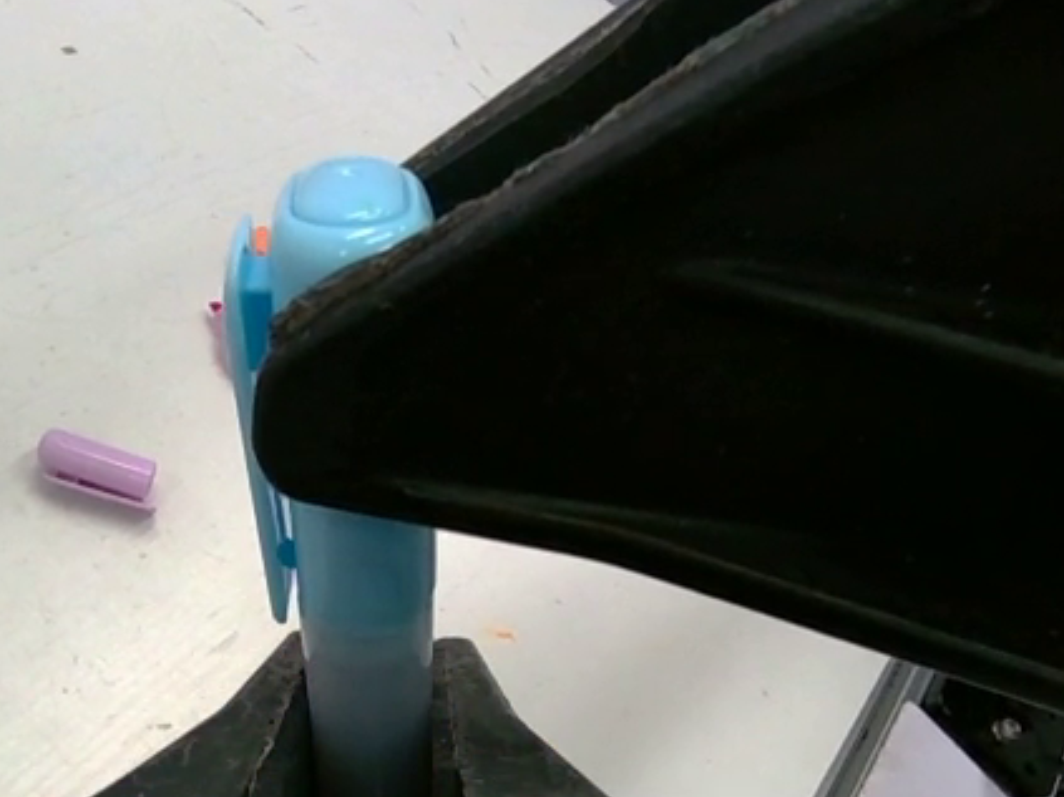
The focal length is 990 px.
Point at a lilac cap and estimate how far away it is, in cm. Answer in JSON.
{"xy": [81, 463], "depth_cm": 34.3}
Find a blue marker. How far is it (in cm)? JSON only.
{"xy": [368, 569], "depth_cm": 9.6}
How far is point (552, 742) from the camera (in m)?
0.38
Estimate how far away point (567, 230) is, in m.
0.07
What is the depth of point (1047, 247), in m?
0.07
